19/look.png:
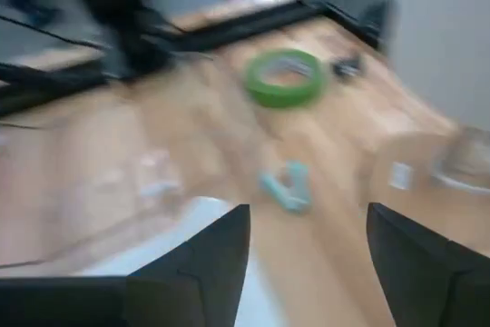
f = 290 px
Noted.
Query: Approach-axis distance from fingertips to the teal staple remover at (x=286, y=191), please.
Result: 198 mm
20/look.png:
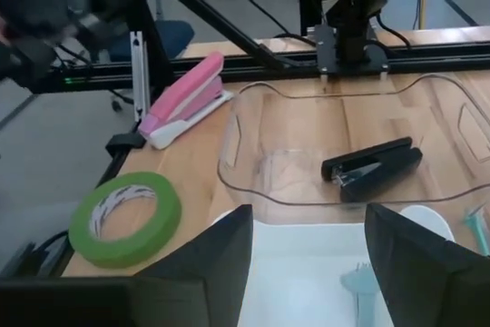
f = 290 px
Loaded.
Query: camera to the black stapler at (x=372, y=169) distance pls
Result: 350 mm
